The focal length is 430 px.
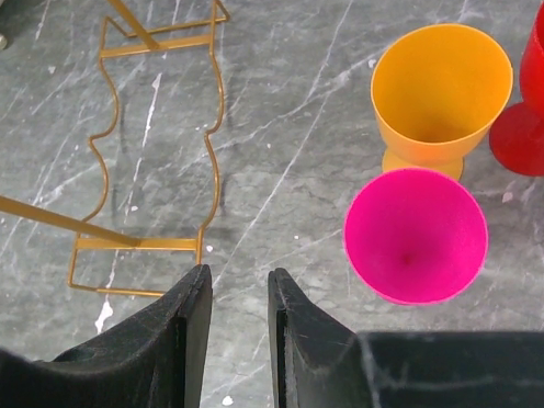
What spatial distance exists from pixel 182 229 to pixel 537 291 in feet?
1.163

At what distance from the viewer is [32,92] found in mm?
601

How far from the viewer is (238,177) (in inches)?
19.04

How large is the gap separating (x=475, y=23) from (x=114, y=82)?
1.411 ft

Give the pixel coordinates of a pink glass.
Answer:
(416, 236)

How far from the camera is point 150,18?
57.2cm

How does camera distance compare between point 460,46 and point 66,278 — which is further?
point 66,278

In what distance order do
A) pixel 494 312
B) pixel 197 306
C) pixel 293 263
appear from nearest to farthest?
pixel 197 306, pixel 494 312, pixel 293 263

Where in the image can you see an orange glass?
(442, 88)

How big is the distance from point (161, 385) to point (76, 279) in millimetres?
491

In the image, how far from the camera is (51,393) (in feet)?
0.135

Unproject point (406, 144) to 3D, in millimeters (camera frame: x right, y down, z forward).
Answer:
(87, -39, 285)

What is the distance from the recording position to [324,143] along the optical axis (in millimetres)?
466

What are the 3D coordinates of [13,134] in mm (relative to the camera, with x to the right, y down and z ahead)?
(-363, -98, 592)

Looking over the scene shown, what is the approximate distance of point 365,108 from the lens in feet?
1.519

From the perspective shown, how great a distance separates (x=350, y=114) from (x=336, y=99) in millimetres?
25

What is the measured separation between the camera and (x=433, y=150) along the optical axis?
0.929 feet

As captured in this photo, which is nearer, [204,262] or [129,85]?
[204,262]

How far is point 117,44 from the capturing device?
577mm
